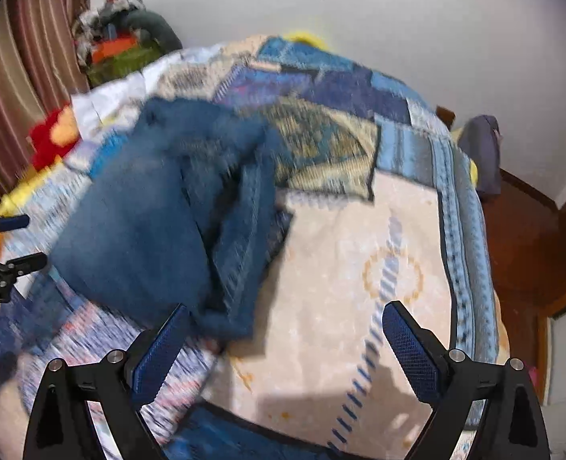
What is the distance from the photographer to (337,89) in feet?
1.374

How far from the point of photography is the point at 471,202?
0.272 meters

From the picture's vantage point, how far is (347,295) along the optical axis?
0.626 ft

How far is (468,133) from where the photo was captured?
101.7 cm

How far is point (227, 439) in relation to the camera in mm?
122

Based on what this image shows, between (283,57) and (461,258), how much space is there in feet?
2.044

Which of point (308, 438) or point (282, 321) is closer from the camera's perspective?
point (308, 438)

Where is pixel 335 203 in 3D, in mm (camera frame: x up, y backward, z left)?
(28, -251, -55)

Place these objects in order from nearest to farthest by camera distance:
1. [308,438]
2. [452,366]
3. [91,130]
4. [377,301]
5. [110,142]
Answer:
1. [452,366]
2. [308,438]
3. [377,301]
4. [110,142]
5. [91,130]

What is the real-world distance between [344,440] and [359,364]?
0.062 metres

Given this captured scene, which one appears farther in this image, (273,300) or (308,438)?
(273,300)

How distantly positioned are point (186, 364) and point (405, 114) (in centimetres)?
49.4

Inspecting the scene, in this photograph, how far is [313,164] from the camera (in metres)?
0.285

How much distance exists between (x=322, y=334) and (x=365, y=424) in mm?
81

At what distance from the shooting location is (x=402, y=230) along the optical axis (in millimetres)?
224

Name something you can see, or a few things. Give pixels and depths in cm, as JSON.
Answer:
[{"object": "quilt-covered bed", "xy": [342, 283], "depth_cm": 19.9}]

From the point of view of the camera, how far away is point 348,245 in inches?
8.62

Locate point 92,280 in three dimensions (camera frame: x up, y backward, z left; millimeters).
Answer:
(-37, -139, 141)
